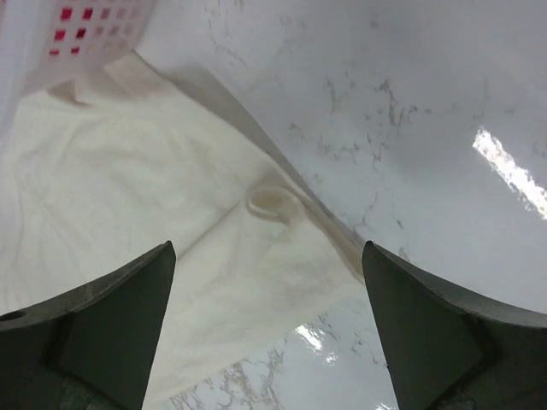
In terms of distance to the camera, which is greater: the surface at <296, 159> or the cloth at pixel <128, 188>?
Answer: The more distant is the cloth at pixel <128, 188>.
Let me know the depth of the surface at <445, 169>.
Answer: I'd say 6.9 inches.
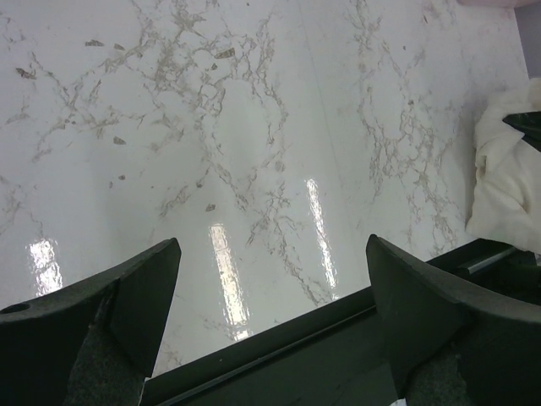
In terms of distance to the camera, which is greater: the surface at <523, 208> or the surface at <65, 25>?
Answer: The more distant is the surface at <523, 208>.
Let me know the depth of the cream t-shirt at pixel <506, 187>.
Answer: I'd say 19.9 inches.
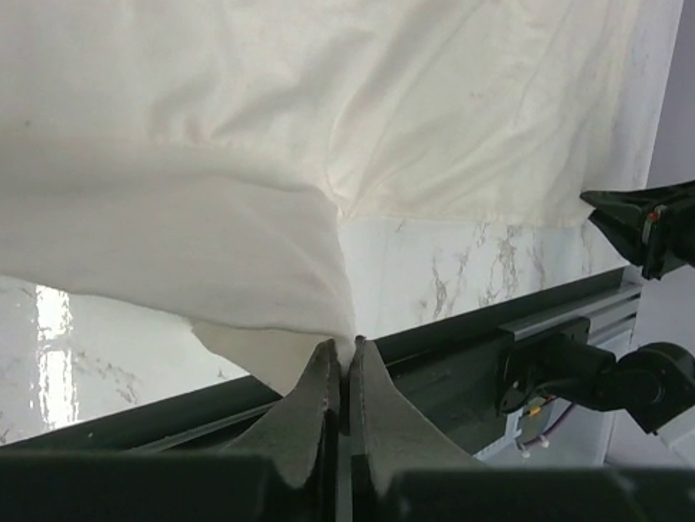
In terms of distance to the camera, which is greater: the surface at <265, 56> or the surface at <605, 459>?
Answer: The more distant is the surface at <605, 459>.
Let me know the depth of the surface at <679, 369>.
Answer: I'd say 19.2 inches.
